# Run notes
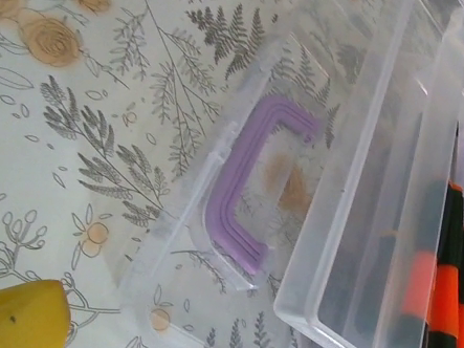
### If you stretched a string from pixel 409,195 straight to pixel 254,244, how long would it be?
From pixel 409,195 to pixel 254,244 it is 10.5 centimetres.

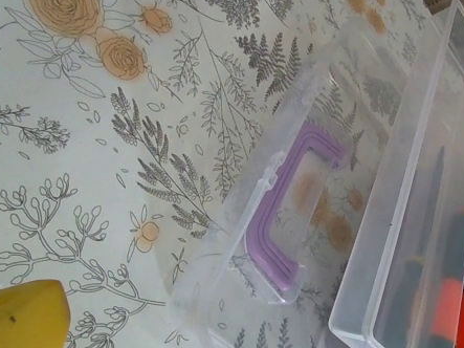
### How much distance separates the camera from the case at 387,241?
The case at 387,241 has a depth from the camera of 16.8 centimetres.

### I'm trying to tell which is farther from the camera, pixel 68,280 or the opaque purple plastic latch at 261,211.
Of pixel 68,280 and the opaque purple plastic latch at 261,211, the more remote from the camera is the opaque purple plastic latch at 261,211.

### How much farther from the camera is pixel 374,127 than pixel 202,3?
The front-to-back separation from pixel 202,3 back to pixel 374,127 is 10.6 centimetres.

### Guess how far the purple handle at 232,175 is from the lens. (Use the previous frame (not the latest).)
The purple handle at 232,175 is at a depth of 27.4 centimetres.

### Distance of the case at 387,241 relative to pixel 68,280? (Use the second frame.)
The straight-line distance between pixel 68,280 and the case at 387,241 is 15.3 centimetres.

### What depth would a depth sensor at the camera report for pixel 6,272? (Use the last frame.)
Along the camera's viewing axis, pixel 6,272 is 19.5 centimetres out.

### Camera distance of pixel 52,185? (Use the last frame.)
Measured from the camera, pixel 52,185 is 21.2 centimetres away.

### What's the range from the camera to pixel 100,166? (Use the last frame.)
Seen from the camera, pixel 100,166 lies at a depth of 22.8 centimetres.

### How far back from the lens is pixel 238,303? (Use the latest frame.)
The image puts pixel 238,303 at a depth of 26.7 centimetres.

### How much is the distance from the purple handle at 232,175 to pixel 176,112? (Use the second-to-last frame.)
The purple handle at 232,175 and pixel 176,112 sit about 5.5 centimetres from each other.

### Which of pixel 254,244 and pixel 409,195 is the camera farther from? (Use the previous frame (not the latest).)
Between pixel 254,244 and pixel 409,195, the more distant from the lens is pixel 254,244.

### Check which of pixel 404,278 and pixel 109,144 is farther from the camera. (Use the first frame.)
Of the pair pixel 404,278 and pixel 109,144, the one farther out is pixel 109,144.

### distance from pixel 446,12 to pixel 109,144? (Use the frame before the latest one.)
The straight-line distance between pixel 446,12 and pixel 109,144 is 22.3 centimetres.

